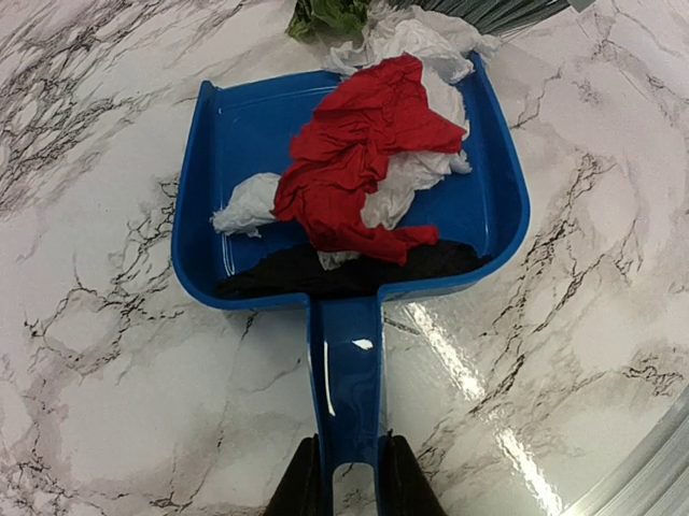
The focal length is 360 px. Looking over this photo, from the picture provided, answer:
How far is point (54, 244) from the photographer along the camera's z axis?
0.490ft

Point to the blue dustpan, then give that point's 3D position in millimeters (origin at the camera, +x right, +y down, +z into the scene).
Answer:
(249,141), at (-43, -52, 142)

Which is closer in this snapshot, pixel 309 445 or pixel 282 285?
pixel 309 445

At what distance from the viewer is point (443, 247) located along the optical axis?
0.353 ft

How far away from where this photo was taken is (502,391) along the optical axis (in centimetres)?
12.6

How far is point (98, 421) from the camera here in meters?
0.13

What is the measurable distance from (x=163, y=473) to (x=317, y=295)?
0.12m

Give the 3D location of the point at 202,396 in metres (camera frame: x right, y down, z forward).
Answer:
(-0.060, 0.053, 0.133)

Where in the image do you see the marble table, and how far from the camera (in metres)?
(98,376), 0.138 metres

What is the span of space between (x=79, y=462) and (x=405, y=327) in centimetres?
17.9

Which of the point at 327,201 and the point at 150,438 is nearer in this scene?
the point at 327,201

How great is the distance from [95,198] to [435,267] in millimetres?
165

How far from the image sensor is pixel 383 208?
0.11 m

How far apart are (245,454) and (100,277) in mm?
105

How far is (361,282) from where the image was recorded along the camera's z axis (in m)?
0.10

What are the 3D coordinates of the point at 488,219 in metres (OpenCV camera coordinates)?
(0.049, -0.016, 0.123)

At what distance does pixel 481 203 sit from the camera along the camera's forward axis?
0.12 meters

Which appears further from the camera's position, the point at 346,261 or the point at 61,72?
the point at 61,72

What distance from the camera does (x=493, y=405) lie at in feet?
0.41
